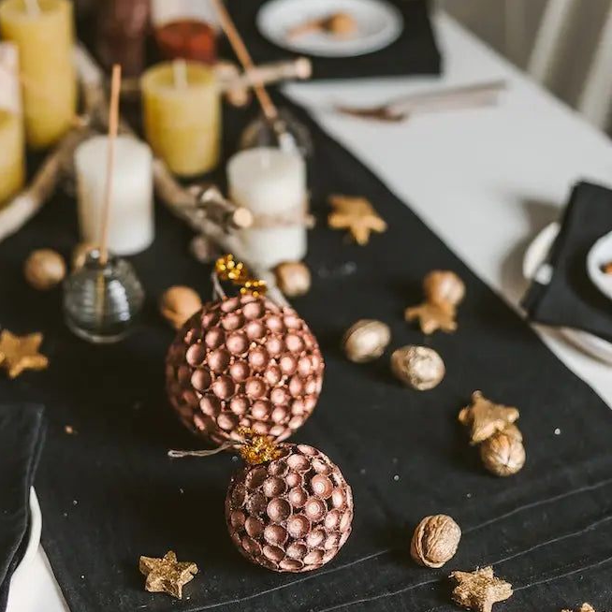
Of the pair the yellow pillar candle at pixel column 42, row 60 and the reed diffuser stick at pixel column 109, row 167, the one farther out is the yellow pillar candle.
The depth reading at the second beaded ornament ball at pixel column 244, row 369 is 1.29 metres.
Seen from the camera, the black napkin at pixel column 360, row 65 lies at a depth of 1.77 metres.
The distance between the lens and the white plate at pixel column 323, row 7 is 1.89 metres.
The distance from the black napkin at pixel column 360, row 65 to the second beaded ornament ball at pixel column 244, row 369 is 0.55 metres.
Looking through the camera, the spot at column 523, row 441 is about 1.34 metres away.
